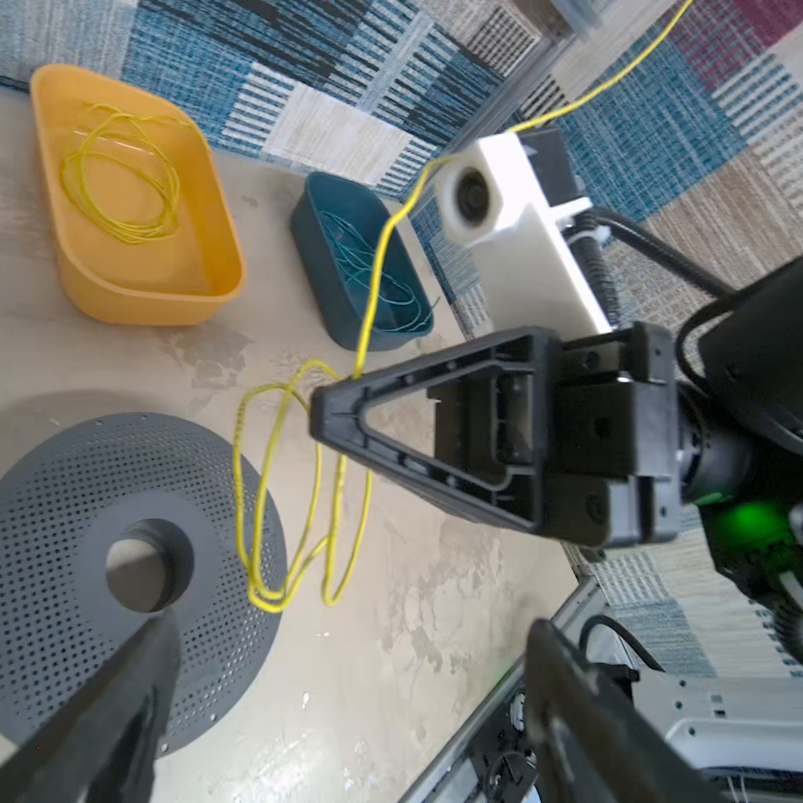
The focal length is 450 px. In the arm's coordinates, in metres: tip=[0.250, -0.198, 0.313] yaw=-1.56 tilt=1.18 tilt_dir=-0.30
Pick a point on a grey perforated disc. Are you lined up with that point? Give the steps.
Grey perforated disc: pixel (124, 470)
Where the gripper would land if lowered vertically: (73, 705)
Offset right in the image ≈ -0.019 m, after correcting for the viewing angle (in raw pixels, the point is right of the landing spot)
Offset up in the image ≈ 0.124 m
Image right, in the arm's axes = (cos(yaw), sin(yaw)) = (cos(-1.56), sin(-1.56)) = (0.011, -1.000)
Image up, in the arm's axes = (-sin(yaw), cos(yaw)) = (1.000, 0.011)
Move = offset right × image right + offset up × image up = -0.019 × (0.011, -1.000) + 0.124 × (1.000, 0.011) = (0.124, 0.020) m
Target = tip + move = (0.250, -0.198) + (0.124, 0.020) = (0.374, -0.178) m
Length of the move = √(0.124² + 0.020²) = 0.126 m
Lined up (within 0.02 m)? 0.126 ≥ 0.02, so no
